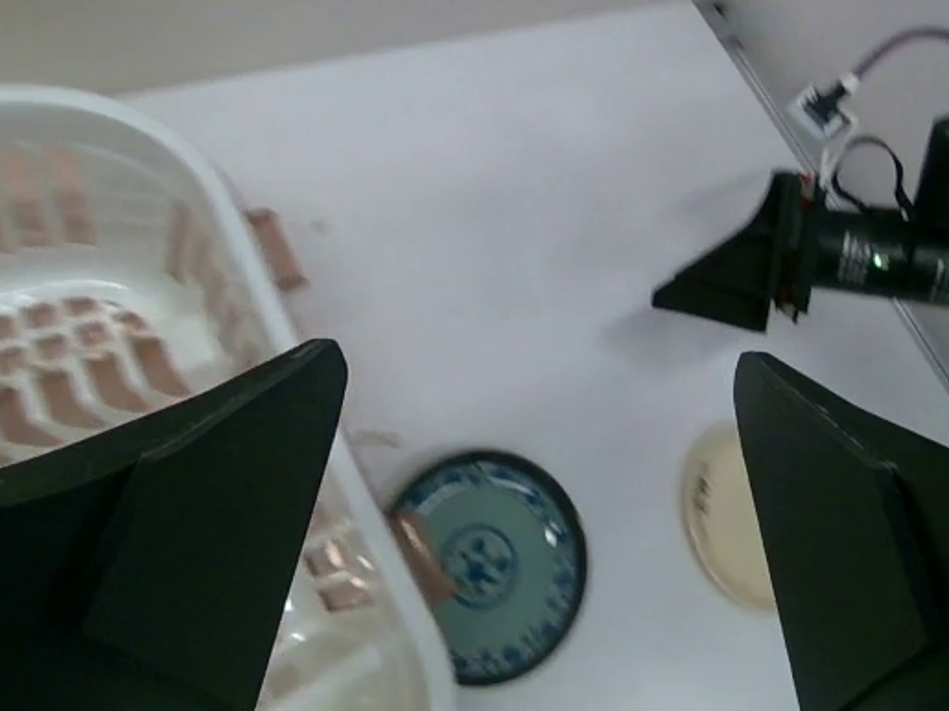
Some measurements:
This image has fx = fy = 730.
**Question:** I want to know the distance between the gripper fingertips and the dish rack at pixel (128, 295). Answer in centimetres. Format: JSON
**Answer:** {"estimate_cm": 41.7}

